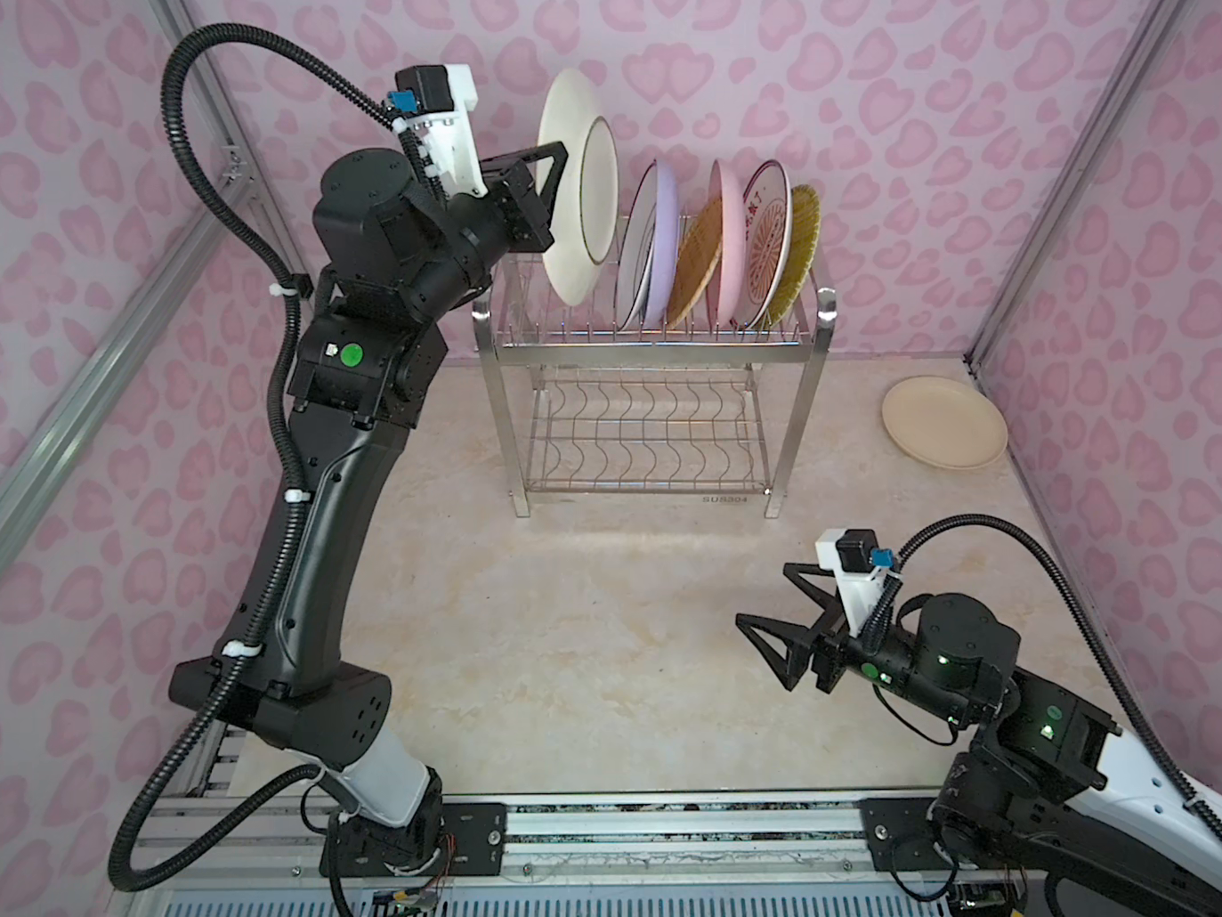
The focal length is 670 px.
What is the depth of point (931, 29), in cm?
84.5
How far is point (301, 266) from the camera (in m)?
1.081
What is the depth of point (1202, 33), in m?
0.783
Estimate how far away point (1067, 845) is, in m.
0.596
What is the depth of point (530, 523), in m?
1.013
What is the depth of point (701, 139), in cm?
95.6
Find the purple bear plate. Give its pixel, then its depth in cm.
(667, 219), 69.8 cm
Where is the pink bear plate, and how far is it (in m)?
(721, 310), 0.744 m
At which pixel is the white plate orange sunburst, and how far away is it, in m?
(765, 206), 0.823 m
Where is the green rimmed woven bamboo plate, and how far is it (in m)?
(806, 251), 0.724 m
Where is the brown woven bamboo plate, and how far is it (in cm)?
(694, 255), 86.3 cm
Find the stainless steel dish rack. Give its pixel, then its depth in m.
(582, 409), 1.103 m
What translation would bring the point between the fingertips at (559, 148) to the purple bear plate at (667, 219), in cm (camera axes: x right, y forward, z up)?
10.0, 13.2, -2.1
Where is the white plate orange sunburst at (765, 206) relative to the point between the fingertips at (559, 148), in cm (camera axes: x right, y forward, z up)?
22.9, 25.6, 3.1
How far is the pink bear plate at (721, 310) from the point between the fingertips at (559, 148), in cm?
26.5
